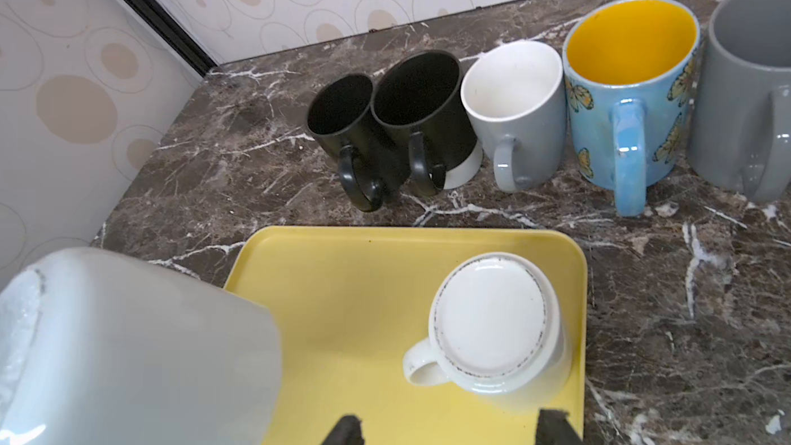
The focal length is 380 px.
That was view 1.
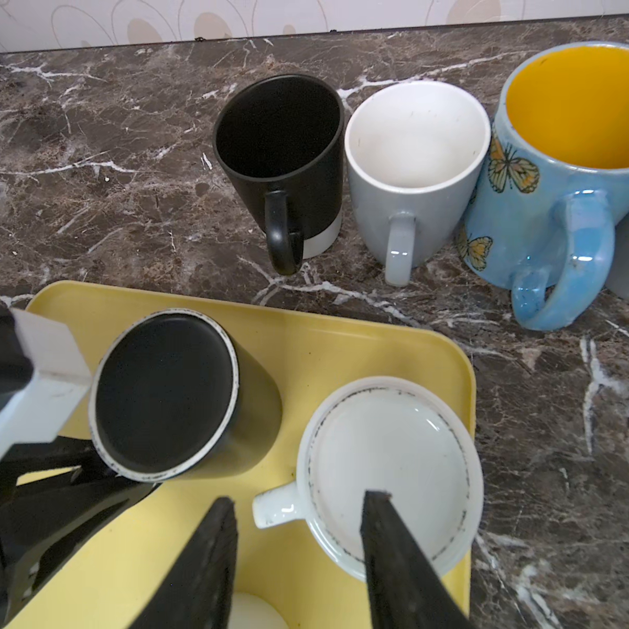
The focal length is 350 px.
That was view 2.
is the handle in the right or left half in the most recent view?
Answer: right
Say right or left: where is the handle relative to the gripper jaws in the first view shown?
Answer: right
